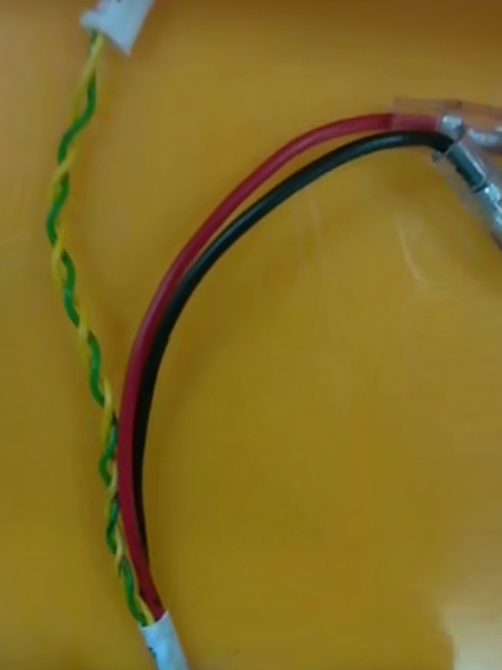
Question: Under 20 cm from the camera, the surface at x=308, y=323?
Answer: Yep

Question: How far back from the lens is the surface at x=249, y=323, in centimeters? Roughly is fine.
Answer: 9

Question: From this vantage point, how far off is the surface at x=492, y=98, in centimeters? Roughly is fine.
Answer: 8

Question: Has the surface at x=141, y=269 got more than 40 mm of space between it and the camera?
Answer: Yep

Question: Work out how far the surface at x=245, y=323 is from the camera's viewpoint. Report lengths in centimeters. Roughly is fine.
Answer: 9

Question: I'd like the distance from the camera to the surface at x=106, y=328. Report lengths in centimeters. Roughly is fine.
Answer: 9

